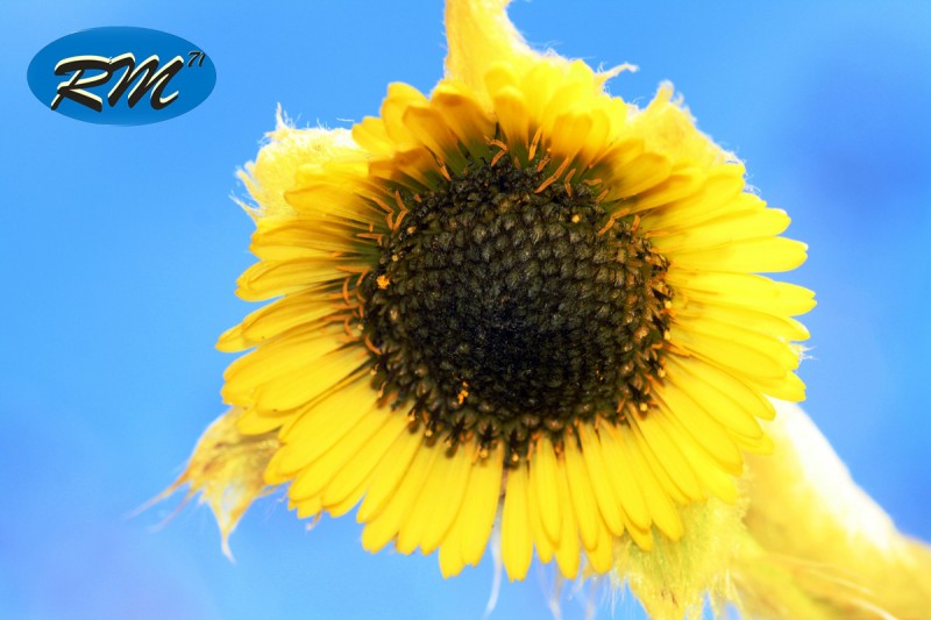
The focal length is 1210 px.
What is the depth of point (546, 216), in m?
0.09
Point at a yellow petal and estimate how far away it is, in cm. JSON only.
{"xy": [516, 525], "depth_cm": 9.0}
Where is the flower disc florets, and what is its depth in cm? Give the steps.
Pixel: (516, 308)
Opposite edges: (364, 297), (667, 320)
Span in pixels = √((667 - 364)² + (320 - 297)²) = 304 px
True span ≈ 2.2 cm
Depth = focal length · true span / span in pixels = 1210 · 2.2 / 304 = 8.8 cm
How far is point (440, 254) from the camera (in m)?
0.09
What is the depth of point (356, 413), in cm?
9.4
